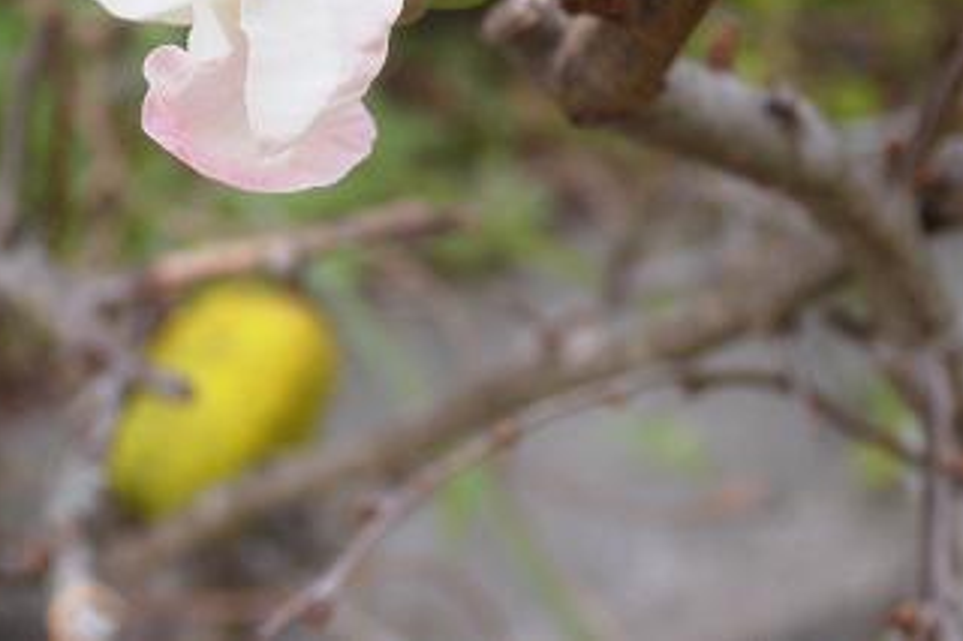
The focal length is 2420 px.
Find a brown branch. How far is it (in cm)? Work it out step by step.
Location: (501, 395)
Edges: (109, 558), (838, 263)
Span in pixels = √((838 − 109)² + (558 − 263)²) = 786 px
Physical span ≈ 11.7 cm
Depth = focal length × physical span / span in pixels = 2420 × 11.7 / 786 = 36.0 cm
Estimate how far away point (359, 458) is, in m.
0.394
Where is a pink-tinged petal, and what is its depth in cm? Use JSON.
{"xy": [323, 7], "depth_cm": 17.3}
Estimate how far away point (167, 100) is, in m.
0.181
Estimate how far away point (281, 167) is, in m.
0.179
